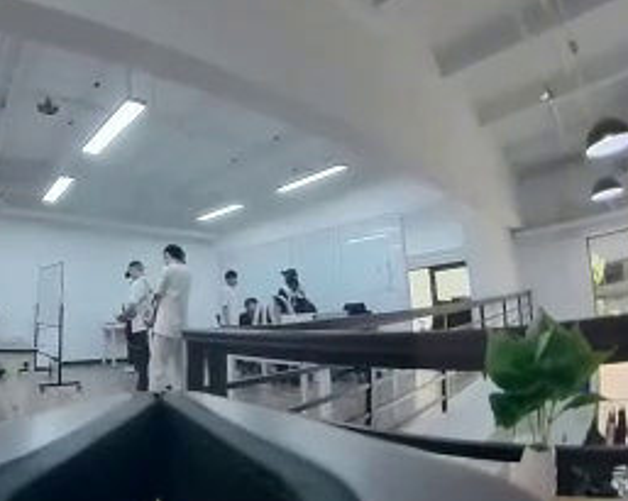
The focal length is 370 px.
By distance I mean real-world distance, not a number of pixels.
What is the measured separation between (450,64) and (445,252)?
8.420 feet

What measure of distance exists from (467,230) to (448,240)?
0.336 m

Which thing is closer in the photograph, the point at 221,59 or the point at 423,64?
the point at 221,59

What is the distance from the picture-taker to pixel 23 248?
15.040ft

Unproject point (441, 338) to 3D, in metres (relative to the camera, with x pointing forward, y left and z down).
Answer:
(0.847, -0.280, 0.188)

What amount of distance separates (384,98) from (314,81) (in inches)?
38.26

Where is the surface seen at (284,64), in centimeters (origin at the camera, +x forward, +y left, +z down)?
(187.5, 10.6, -99.0)

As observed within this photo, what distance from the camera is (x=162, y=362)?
3.247 meters

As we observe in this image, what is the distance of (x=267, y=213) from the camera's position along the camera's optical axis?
21.463 ft

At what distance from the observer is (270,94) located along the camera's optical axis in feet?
5.864

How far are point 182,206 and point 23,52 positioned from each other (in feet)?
12.656

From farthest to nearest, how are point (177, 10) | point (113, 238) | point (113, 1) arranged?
point (113, 238) → point (177, 10) → point (113, 1)

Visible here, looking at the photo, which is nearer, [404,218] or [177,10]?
[177,10]

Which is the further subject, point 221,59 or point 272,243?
point 272,243

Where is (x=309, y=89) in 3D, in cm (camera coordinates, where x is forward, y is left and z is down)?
(201.8, -1.3, -89.5)

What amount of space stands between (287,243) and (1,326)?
494.0 centimetres

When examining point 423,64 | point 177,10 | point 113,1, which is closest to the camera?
point 113,1

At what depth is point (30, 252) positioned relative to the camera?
4682mm

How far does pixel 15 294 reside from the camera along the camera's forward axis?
4.442 metres

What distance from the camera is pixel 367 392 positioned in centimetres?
229.8

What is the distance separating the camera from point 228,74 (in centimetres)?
154.5

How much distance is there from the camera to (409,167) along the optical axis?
10.791 feet

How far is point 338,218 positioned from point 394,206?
883 millimetres
